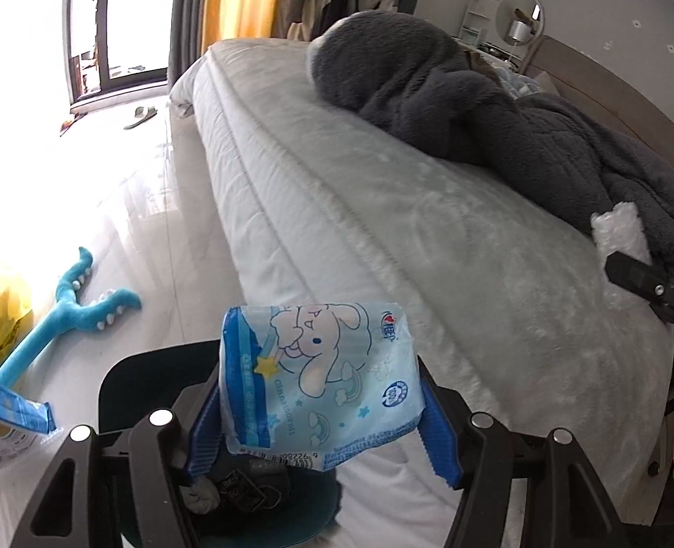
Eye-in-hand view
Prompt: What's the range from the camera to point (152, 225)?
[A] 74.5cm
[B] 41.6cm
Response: A

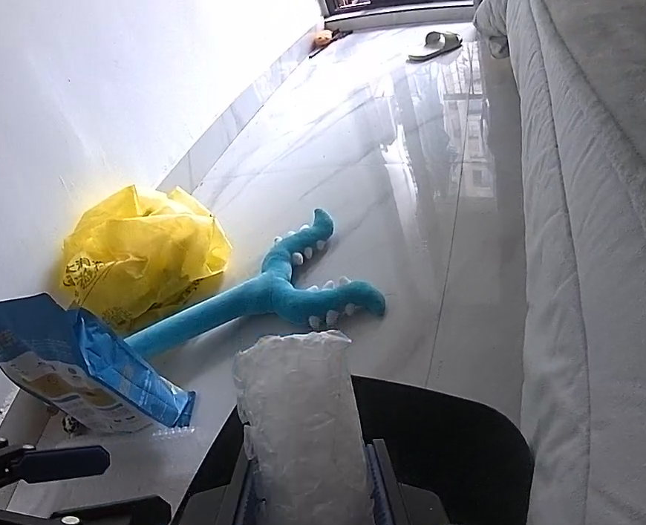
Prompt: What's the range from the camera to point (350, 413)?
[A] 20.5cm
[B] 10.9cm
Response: B

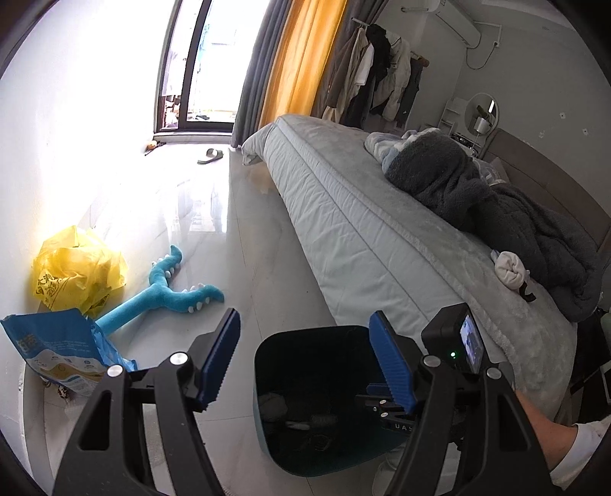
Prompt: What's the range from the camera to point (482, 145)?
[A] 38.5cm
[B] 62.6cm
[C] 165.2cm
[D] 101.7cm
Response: C

